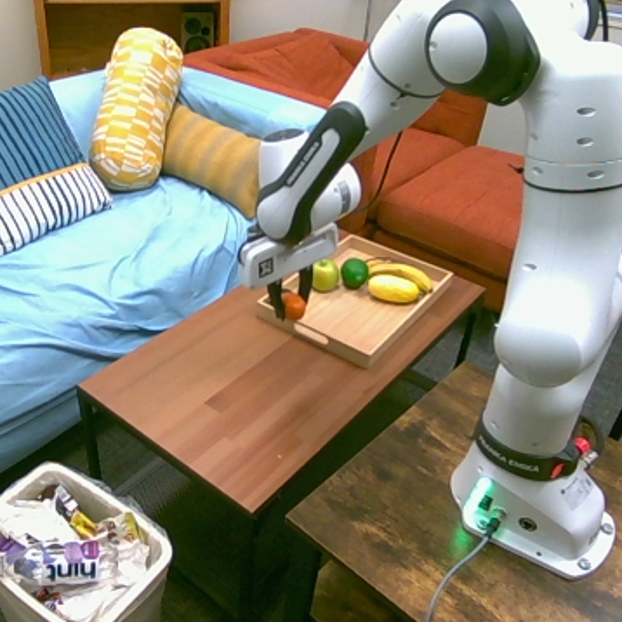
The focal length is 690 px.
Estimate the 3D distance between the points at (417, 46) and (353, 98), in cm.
10.3
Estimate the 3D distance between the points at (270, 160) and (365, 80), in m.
0.248
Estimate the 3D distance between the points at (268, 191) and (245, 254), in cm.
17.3
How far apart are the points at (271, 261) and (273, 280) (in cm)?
3.8
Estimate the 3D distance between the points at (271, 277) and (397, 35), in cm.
48.1
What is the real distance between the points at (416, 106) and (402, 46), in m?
0.083
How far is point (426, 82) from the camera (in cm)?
83.6
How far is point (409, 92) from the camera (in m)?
0.847
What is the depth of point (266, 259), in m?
1.177
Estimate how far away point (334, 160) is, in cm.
91.3
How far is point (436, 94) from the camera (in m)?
0.861
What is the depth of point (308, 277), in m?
1.258
